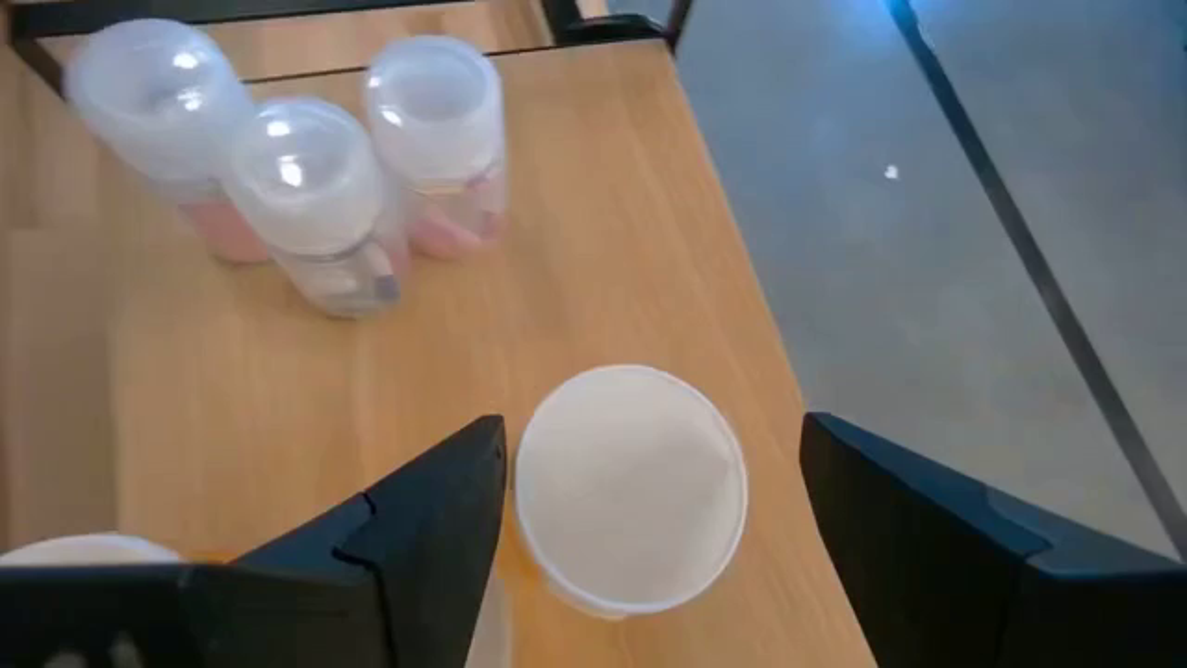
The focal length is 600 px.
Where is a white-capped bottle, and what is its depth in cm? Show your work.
Position in the image: (158, 95)
Edge pixels: (147, 178), (242, 84)
Span in the image = sqrt((242 - 147)**2 + (178 - 84)**2) = 134 px
Real span ~ 3.1 cm
Depth = focal length * real span / span in the image = 600 * 3.1 / 134 = 13.9 cm
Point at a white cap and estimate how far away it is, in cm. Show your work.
Position in the image: (434, 89)
Edge pixels: (367, 111), (502, 104)
Span in the image = sqrt((502 - 367)**2 + (111 - 104)**2) = 135 px
Real span ~ 3.2 cm
Depth = focal length * real span / span in the image = 600 * 3.2 / 135 = 14.2 cm
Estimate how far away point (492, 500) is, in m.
0.094
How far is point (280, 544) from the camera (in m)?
0.062
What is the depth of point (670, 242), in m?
0.200
